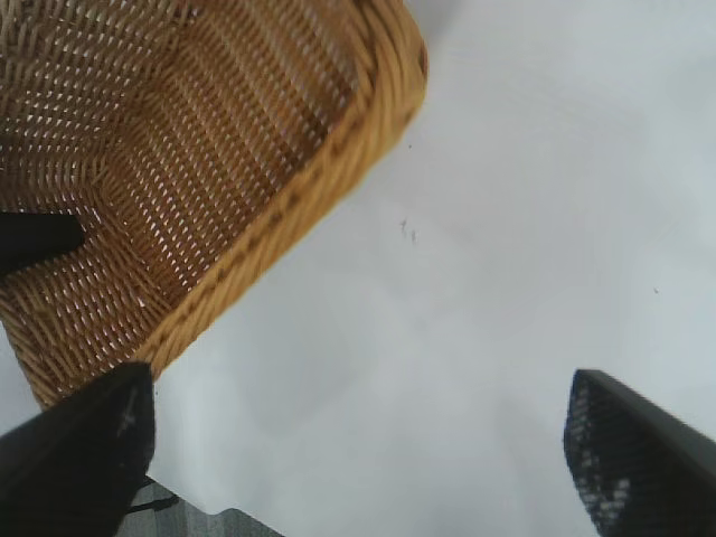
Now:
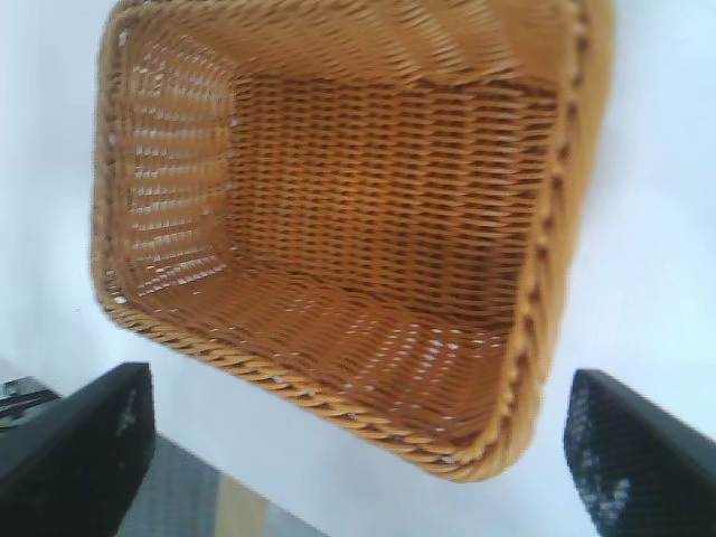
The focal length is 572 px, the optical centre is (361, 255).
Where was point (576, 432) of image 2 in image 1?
on the gripper
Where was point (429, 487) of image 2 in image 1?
out of view
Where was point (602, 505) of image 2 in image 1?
on the gripper
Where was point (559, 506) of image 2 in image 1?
out of view
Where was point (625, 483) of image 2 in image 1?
on the gripper
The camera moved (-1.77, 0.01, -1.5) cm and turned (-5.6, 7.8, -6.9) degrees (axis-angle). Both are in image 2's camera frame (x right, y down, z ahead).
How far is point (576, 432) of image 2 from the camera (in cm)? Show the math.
Same point in image 1: it moves with the camera, so can't triangulate
Depth by eye ≈ 11.7 cm
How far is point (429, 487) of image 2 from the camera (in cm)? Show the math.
Same point in image 1: out of view, so can't triangulate
Depth by eye ≈ 32.1 cm
